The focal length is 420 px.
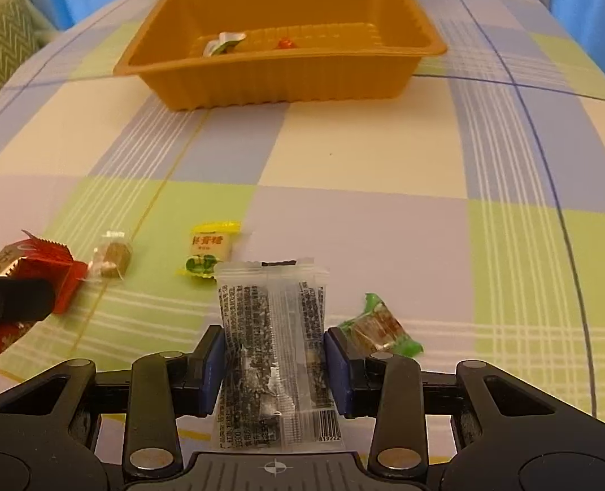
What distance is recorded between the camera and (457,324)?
216 mm

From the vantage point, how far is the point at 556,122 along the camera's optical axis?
1.082ft

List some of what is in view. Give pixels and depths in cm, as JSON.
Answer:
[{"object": "green twist-wrapped sweet", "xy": [383, 325], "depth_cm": 20.3}, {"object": "amber plastic tray", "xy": [220, 83], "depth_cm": 33.1}]

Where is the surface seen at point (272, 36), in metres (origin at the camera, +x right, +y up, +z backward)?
(-0.032, 0.241, -0.444)

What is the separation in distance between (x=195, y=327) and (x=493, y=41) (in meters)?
0.469

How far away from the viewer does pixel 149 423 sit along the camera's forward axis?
66 millimetres

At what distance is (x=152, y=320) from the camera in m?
0.228

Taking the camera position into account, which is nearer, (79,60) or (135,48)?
(135,48)

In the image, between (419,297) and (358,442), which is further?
(419,297)

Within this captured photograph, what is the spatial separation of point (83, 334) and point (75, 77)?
0.376 metres

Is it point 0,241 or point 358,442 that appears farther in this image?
point 0,241

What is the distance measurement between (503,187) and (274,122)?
0.625ft

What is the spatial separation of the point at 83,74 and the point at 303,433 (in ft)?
1.639

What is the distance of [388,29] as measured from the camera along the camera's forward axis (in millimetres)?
404

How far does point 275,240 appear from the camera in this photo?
0.858ft

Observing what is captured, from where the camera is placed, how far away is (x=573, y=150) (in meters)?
0.304

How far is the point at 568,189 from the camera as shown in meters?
0.276

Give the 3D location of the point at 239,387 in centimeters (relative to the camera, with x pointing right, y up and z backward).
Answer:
(-2.0, -4.6, -13.0)
